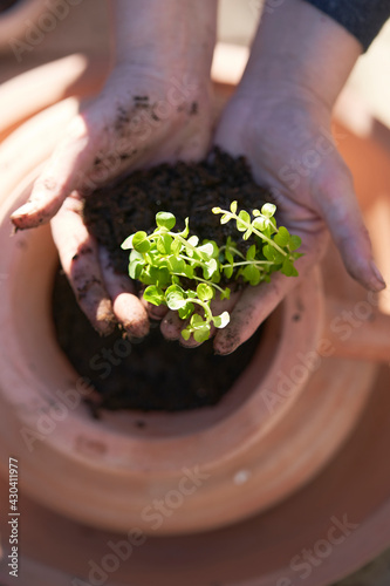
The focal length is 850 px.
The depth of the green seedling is 51.3cm.
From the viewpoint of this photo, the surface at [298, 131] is 61.8cm away.
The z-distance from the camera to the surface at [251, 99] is 66.1cm.
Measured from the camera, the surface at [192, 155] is 65.9cm away.
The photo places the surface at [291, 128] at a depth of 62.2cm.
